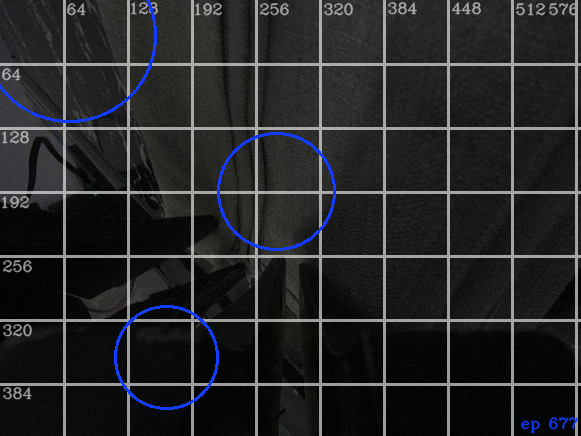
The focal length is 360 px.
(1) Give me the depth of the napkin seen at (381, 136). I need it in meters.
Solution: 0.085 m
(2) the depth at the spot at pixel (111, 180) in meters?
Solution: 0.402 m
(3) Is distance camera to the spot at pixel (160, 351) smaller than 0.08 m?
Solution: yes
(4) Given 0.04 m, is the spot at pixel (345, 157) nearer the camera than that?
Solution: no
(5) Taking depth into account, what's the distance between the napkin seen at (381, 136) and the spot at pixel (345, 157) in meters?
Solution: 0.015 m
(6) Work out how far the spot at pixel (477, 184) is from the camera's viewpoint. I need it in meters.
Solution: 0.074 m
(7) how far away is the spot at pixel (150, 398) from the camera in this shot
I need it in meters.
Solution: 0.033 m
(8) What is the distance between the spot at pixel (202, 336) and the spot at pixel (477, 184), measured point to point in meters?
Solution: 0.063 m
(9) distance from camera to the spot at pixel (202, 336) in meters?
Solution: 0.038 m
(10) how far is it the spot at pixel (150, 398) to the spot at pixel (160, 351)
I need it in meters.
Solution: 0.004 m
